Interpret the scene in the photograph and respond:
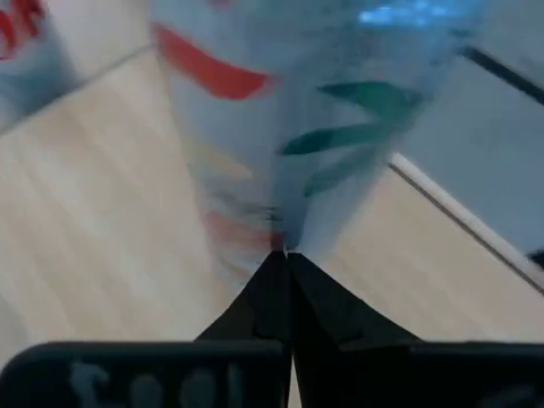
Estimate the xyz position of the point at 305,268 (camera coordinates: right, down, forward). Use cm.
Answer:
(0.8, 1.6, 9.3)

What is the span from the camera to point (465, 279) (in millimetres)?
186

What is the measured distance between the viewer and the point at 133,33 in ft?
0.952

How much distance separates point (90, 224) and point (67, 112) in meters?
0.076

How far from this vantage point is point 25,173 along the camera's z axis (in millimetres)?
190

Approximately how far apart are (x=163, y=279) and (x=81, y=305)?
0.040 metres

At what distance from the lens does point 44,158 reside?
0.195 metres

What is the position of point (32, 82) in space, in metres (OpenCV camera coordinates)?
(-0.145, -0.074, 0.211)

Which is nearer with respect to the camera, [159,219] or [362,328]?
[362,328]

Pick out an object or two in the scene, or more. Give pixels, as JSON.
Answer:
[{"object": "pale can", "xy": [281, 113]}]

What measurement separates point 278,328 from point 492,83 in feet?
4.658

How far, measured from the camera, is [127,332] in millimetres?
162

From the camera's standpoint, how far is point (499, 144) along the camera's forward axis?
3.658ft

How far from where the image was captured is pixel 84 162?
0.196m

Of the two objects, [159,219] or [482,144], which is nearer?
[159,219]

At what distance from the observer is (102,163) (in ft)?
0.646

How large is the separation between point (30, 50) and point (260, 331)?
0.221 metres
